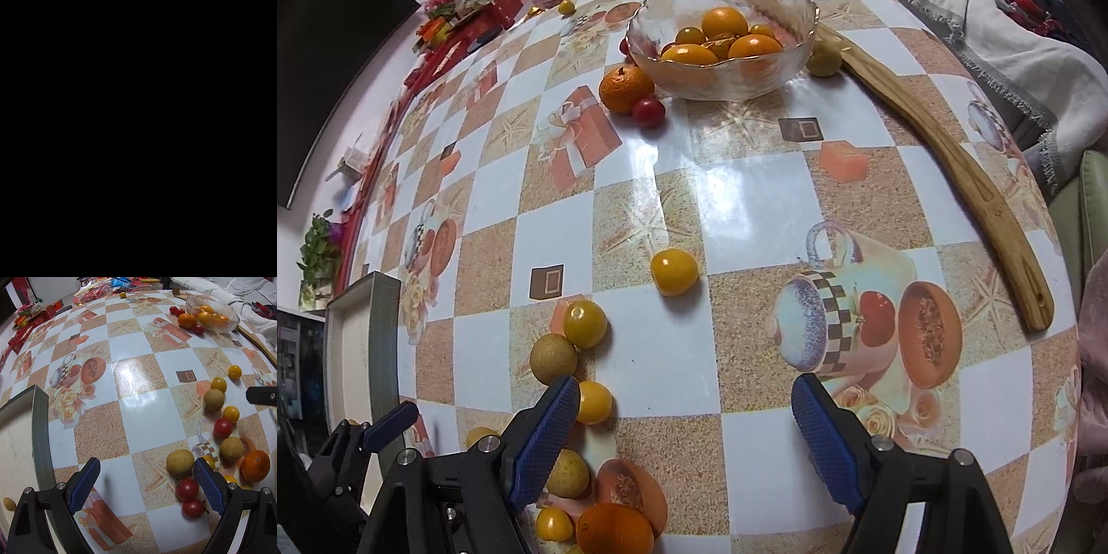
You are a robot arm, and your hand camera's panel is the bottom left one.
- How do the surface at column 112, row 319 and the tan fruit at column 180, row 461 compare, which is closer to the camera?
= tan fruit at column 180, row 461
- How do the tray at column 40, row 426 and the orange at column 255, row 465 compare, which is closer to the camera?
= orange
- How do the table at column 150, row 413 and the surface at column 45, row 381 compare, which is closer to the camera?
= table at column 150, row 413
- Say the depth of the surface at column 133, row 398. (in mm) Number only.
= 157
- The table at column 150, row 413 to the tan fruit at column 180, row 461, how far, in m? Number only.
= 0.064
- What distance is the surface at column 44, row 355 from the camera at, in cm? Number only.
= 22.2
